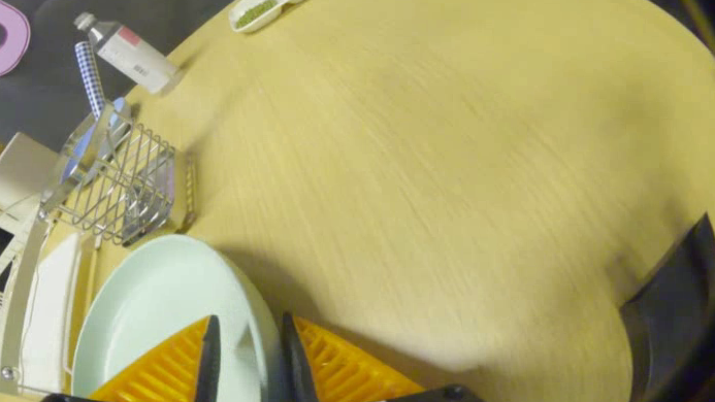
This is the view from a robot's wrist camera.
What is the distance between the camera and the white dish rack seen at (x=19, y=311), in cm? About 16.2 centimetres.
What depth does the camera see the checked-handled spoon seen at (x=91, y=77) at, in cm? About 18.1 centimetres.
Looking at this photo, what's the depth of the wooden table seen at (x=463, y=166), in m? About 0.150 metres.
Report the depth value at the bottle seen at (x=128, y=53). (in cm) About 34.0 centimetres.
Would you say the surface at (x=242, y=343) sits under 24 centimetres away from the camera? Yes.
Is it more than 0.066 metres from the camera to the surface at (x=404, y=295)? Yes.
